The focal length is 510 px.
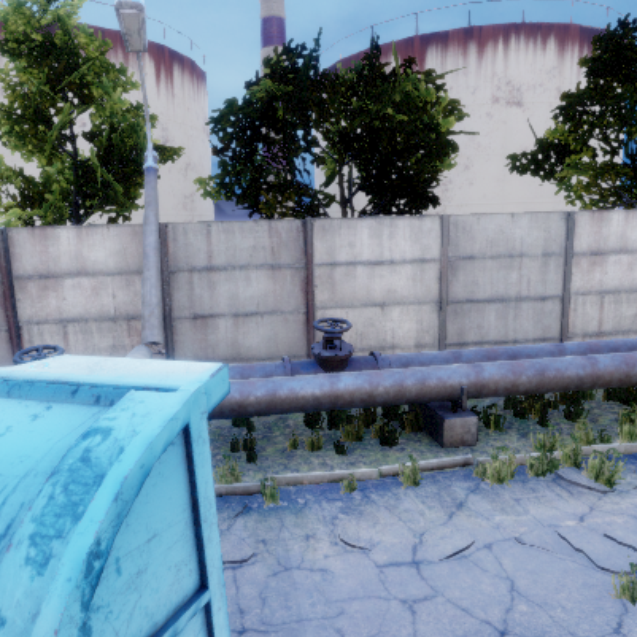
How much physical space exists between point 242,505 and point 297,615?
1.96 m

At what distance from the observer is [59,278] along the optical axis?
31.3 feet

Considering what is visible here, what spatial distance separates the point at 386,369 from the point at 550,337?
5480 mm

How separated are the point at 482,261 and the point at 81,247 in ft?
27.0

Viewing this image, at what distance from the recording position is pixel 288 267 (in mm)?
10374

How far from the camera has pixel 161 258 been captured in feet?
32.1

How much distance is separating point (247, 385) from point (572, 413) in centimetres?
590

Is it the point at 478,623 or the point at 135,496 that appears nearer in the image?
the point at 135,496

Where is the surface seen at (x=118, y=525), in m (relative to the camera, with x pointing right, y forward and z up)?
(-0.75, 1.86, -0.77)

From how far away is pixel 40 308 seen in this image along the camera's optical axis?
31.4ft

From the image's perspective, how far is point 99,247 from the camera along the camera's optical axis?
9.57m

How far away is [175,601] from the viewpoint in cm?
237

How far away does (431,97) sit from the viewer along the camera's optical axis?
1363 cm

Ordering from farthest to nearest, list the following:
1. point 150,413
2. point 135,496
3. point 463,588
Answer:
1. point 463,588
2. point 150,413
3. point 135,496

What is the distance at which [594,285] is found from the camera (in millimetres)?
11808

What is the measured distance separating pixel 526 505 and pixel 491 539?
3.19ft

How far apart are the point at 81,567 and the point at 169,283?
341 inches

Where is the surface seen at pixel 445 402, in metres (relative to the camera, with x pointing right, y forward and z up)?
(2.17, 8.95, -1.46)

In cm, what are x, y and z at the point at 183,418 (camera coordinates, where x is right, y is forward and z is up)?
(-63, 232, -46)

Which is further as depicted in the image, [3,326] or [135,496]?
[3,326]

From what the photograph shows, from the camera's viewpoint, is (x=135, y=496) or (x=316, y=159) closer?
(x=135, y=496)

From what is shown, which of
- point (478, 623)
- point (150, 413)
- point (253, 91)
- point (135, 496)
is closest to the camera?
point (135, 496)

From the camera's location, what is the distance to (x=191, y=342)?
10244 mm
